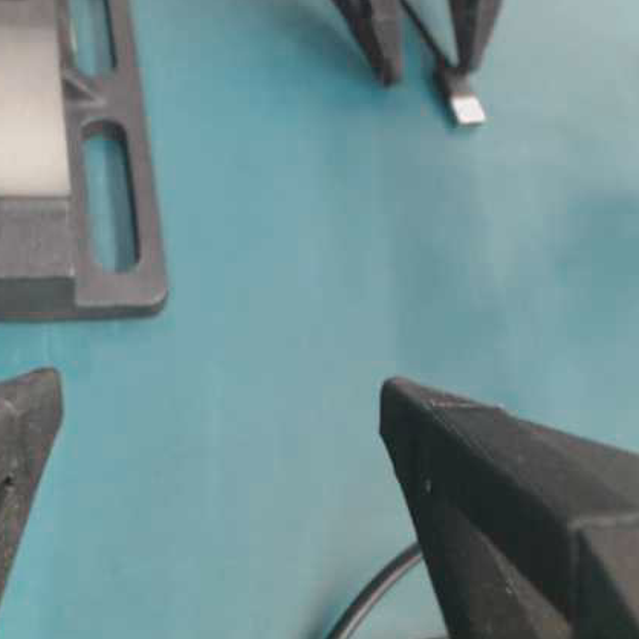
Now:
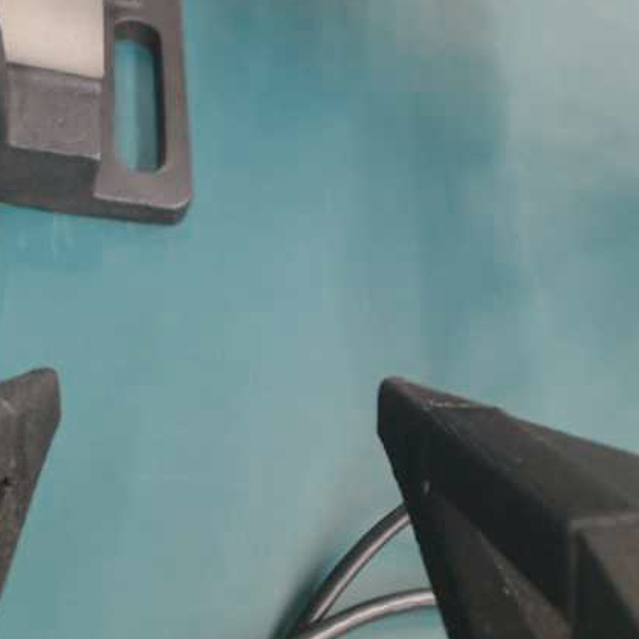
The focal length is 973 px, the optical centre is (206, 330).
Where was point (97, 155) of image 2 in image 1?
[71, 271]
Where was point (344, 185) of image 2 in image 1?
[316, 248]
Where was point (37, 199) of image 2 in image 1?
[25, 314]
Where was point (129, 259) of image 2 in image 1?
[116, 356]
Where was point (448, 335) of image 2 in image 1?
[427, 383]
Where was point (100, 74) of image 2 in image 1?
[66, 191]
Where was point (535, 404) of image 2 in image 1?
hidden
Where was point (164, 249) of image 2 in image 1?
[148, 342]
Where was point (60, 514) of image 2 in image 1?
[74, 613]
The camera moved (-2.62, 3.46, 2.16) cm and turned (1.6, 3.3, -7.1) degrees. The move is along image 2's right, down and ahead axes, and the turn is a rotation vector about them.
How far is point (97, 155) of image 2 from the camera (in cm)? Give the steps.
Same point in image 1: (71, 271)
Lens distortion: small
With the camera's turn undone = (71, 271) rotated by (-1.6, -3.3, 7.1) degrees = (20, 278)
Parallax in y = 278 - 155 = 123 px
Pixels from centre = 278 - 330 = -52 px
Depth = (focal length × move down - pixels from centre × move ahead) / parallax = (973 × 3.46 - (-52) × 2.16) / 123 = (3366.58 - (-112.32)) / 123 = 3478.9 / 123 = 28.3 cm
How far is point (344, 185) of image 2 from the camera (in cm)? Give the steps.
Same point in image 1: (316, 248)
Lens distortion: small
With the camera's turn undone = (316, 248) rotated by (-1.6, -3.3, 7.1) degrees = (267, 286)
Parallax in y = 286 - 185 = 101 px
Pixels from centre = 286 - 330 = -44 px
Depth = (focal length × move down - pixels from centre × move ahead) / parallax = (973 × 3.46 - (-44) × 2.16) / 101 = (3366.58 - (-95.04)) / 101 = 3461.62 / 101 = 34.3 cm
